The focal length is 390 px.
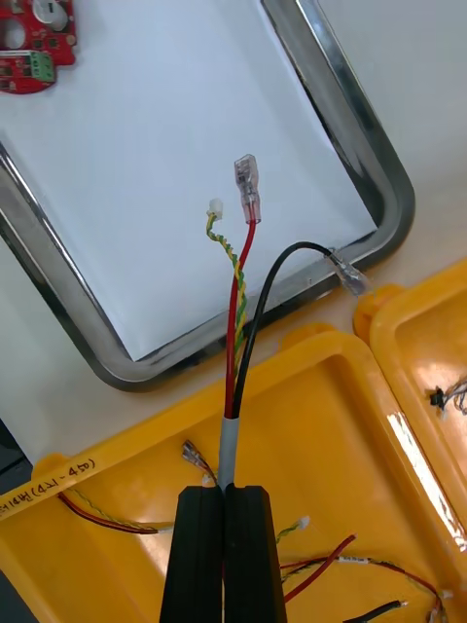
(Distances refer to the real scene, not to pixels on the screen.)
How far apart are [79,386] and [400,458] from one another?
0.249 meters

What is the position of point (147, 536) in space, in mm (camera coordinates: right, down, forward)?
(-70, 202, 341)

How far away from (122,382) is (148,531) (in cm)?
15.0

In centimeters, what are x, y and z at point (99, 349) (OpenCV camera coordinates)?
(-9.4, 2.9, 28.6)

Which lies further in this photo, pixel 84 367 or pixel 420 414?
pixel 84 367

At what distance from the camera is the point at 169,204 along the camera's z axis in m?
0.286

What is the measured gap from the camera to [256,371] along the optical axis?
0.786ft

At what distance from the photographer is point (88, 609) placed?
1.028 ft

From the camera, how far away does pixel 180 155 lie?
0.279 meters

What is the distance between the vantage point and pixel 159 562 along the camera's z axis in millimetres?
345

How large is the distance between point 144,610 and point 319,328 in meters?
0.311

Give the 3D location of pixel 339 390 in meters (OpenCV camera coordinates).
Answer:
(0.090, 0.063, 0.304)

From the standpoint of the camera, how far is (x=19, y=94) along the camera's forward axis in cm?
27.9

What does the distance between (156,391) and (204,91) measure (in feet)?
0.756

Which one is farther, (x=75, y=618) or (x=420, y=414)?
(x=75, y=618)

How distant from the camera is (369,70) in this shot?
0.264 metres

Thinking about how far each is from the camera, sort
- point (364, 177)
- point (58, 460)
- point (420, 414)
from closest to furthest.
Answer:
point (420, 414), point (364, 177), point (58, 460)

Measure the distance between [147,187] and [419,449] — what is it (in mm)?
259

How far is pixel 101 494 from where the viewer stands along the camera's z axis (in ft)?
1.102

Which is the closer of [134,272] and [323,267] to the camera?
[323,267]

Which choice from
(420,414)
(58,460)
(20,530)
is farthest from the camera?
(58,460)

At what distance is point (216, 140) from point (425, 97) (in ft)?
0.488

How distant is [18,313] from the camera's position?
0.314 meters
